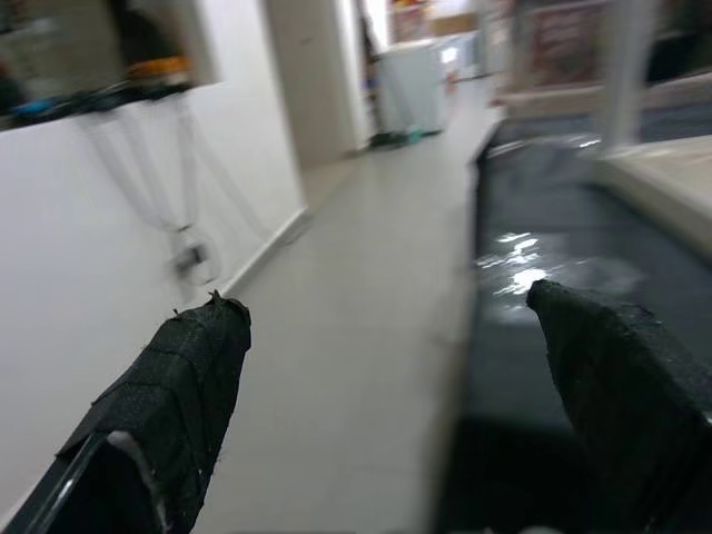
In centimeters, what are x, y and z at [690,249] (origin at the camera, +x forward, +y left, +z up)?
(37.2, -27.2, 1.5)

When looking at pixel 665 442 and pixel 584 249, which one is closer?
pixel 665 442

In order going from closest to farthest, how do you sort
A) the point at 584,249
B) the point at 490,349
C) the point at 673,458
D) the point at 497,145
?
the point at 673,458, the point at 490,349, the point at 584,249, the point at 497,145

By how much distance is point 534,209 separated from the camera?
48.9 cm

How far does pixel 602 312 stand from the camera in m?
0.080

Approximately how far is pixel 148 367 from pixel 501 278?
338mm

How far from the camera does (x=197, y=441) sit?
74 mm

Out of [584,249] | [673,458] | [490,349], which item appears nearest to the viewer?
[673,458]

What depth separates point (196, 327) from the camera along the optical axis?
8.1cm

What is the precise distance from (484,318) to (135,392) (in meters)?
0.292

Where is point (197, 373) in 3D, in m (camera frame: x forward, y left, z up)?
(0.074, 0.027, -0.017)

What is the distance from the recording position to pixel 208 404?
7.8 cm

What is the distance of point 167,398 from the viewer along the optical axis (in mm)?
67

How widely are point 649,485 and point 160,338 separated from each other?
82mm

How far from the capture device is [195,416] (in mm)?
73

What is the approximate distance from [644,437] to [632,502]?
1.2 cm

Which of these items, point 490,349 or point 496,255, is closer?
point 490,349

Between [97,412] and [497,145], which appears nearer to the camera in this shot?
[97,412]

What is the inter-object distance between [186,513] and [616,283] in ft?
1.160

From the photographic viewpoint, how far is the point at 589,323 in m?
0.082

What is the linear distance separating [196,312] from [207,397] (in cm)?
2.0

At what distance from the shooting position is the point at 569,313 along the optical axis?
0.089 metres

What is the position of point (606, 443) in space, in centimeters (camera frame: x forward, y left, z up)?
(7.7, -4.2, -3.0)
